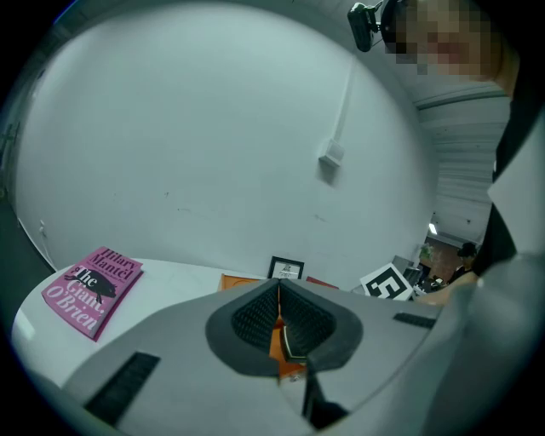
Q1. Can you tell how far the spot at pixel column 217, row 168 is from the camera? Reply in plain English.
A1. From the viewpoint of this photo, the spot at pixel column 217, row 168 is 39.2 cm away.

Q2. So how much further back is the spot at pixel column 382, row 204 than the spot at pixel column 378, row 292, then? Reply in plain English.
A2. Depth-wise, the spot at pixel column 382, row 204 exceeds the spot at pixel column 378, row 292 by 50.1 cm.

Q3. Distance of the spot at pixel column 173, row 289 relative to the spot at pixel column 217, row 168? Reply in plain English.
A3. As the crow flies, the spot at pixel column 217, row 168 to the spot at pixel column 173, row 289 is 39.1 cm.

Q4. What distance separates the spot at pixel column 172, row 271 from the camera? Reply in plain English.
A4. Seen from the camera, the spot at pixel column 172, row 271 lies at a depth of 32.8 cm.

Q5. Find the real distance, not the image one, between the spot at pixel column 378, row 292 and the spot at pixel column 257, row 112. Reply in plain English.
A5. The distance from the spot at pixel column 378, row 292 to the spot at pixel column 257, row 112 is 57.8 cm.

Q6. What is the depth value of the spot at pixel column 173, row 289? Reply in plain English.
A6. The image puts the spot at pixel column 173, row 289 at a depth of 27.2 cm.

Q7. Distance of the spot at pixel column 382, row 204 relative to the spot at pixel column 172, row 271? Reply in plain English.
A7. The spot at pixel column 172, row 271 and the spot at pixel column 382, row 204 sit about 105.9 cm from each other.

